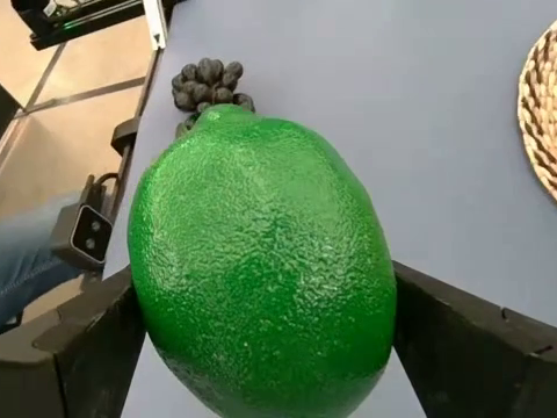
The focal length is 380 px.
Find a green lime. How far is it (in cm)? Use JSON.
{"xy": [258, 261], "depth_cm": 7.7}
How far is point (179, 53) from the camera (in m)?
0.491
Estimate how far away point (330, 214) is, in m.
0.080
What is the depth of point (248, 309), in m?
0.076
